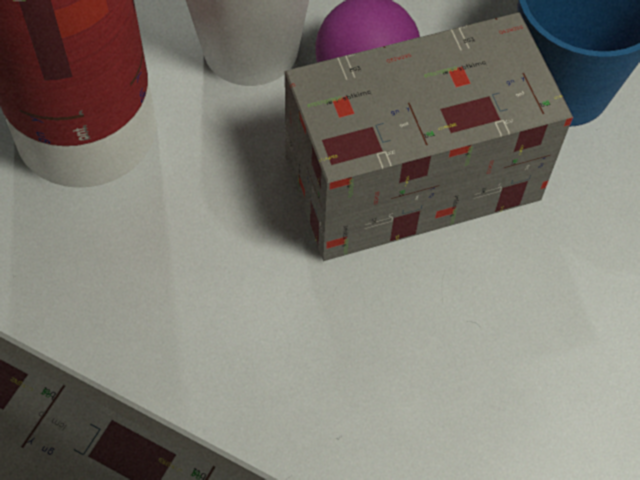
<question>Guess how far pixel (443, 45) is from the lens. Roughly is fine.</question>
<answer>about 551 mm</answer>
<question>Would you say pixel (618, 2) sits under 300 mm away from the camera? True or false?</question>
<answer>false</answer>
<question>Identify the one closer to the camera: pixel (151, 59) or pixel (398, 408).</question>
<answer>pixel (398, 408)</answer>
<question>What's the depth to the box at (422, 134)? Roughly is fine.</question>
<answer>about 526 mm</answer>
